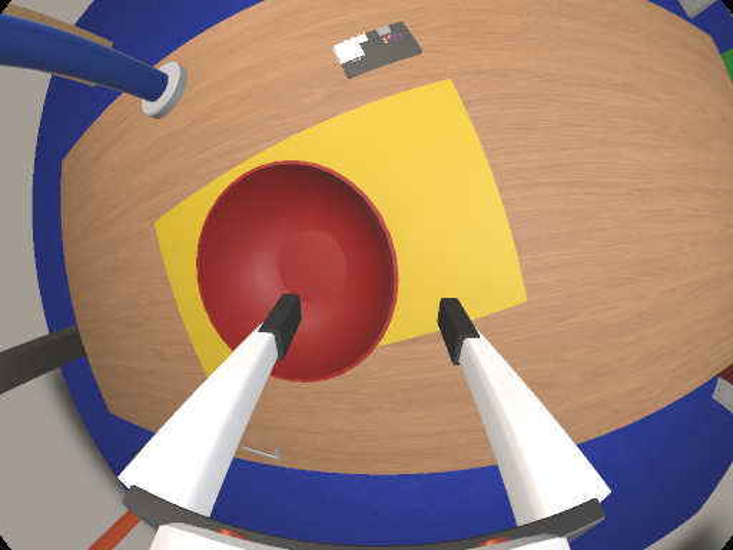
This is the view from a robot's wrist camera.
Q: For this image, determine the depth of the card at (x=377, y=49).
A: 23.0 centimetres from the camera.
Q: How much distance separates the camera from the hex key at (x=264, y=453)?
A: About 33.8 centimetres from the camera.
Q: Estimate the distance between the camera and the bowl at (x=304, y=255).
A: It's roughly 27.5 centimetres from the lens.
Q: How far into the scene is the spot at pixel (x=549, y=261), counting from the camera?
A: Approximately 23.7 centimetres.
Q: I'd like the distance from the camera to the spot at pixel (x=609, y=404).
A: Close to 24.3 centimetres.
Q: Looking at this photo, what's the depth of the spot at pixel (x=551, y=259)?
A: About 23.6 centimetres from the camera.
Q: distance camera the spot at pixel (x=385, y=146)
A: I'd estimate 24.8 centimetres.
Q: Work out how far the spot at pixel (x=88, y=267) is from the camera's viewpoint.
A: It's about 37.0 centimetres away.
